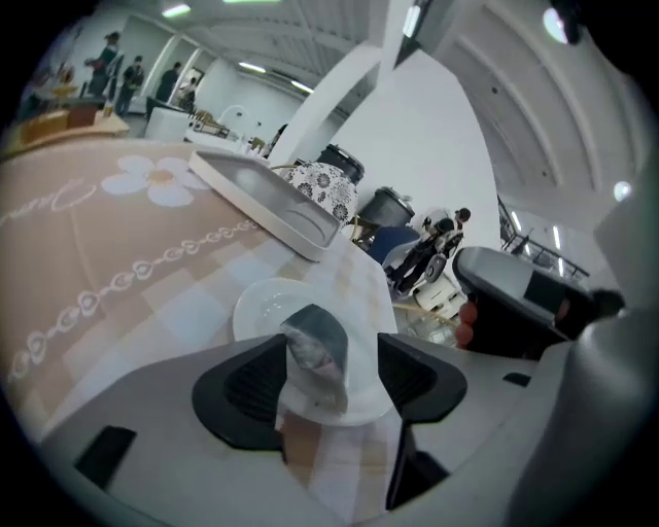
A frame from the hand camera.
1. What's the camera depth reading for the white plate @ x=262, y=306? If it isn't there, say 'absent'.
0.12 m
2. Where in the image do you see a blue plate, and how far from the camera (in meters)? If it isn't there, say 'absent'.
absent
